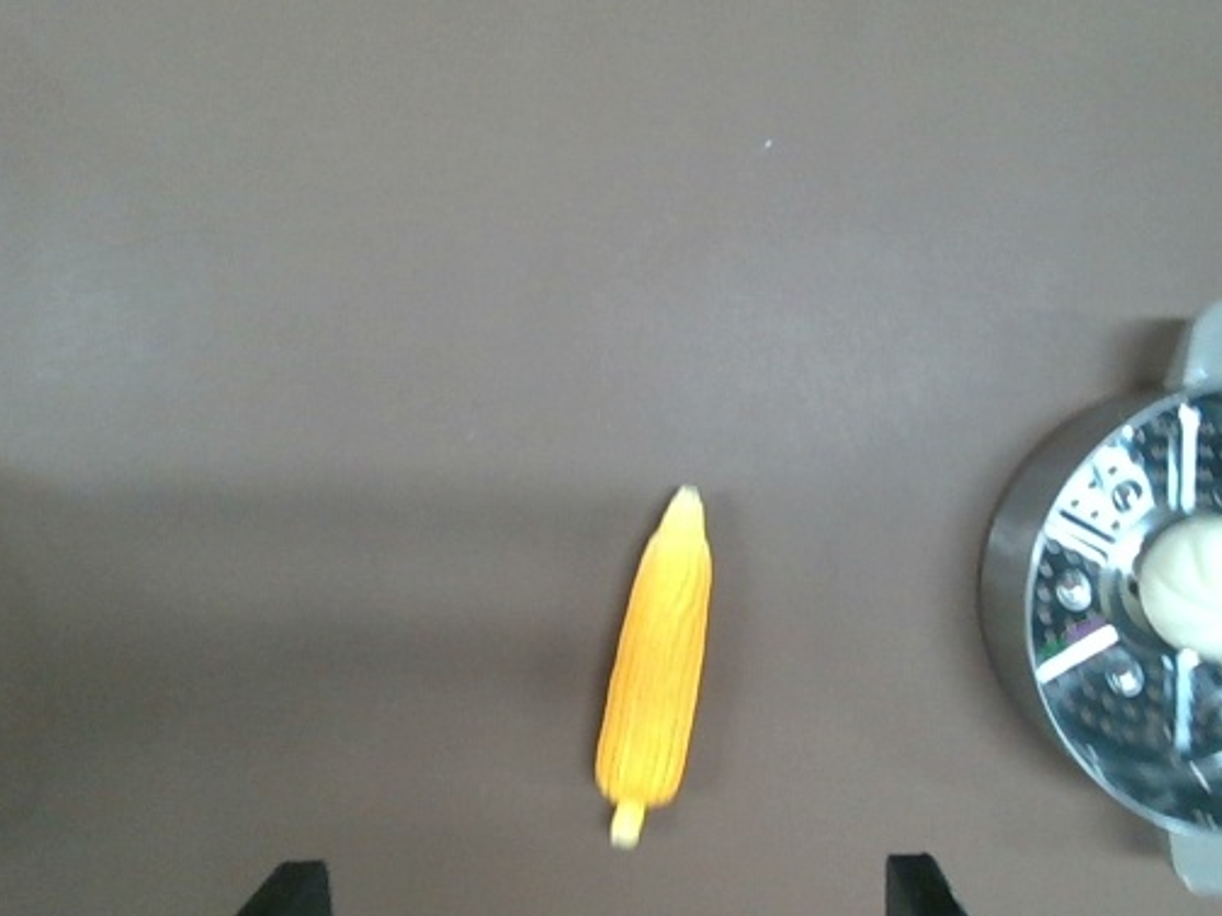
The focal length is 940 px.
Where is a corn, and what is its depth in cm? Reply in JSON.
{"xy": [654, 683], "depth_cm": 50.2}
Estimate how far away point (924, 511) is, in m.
0.537
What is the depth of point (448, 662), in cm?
55.2
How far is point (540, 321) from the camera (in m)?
0.531
